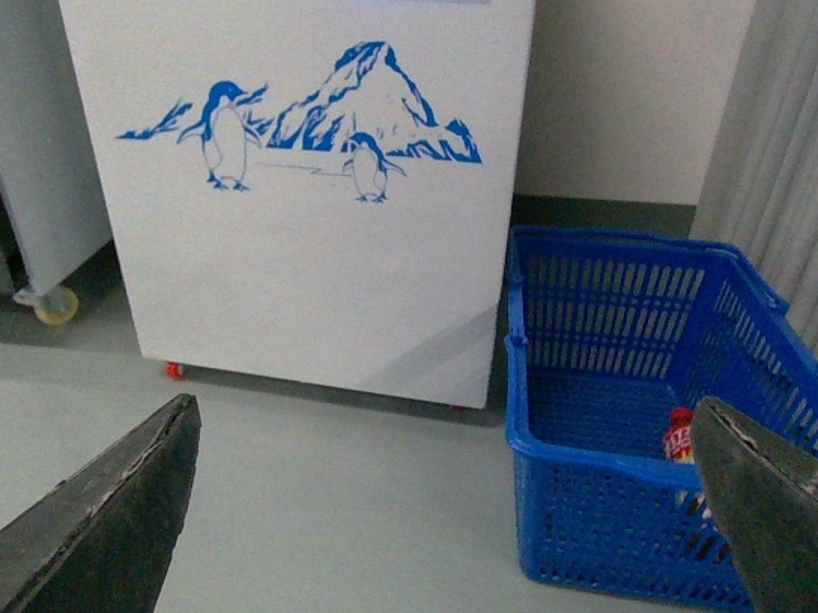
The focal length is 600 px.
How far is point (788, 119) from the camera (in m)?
0.813
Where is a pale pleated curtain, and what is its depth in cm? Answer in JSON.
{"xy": [814, 110], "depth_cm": 74.8}
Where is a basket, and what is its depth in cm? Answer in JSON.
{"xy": [617, 517], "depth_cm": 57.5}
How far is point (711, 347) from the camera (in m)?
0.830
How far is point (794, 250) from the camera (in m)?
0.786
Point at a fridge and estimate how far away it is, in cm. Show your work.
Location: (315, 215)
Opposite edges: (96, 162), (515, 162)
Size in pixels = 515 - 96 = 419 px
Real size ≈ 50.5 cm
Distance from the camera = focal length * real size / size in pixels = 600 * 50.5 / 419 = 72.3 cm
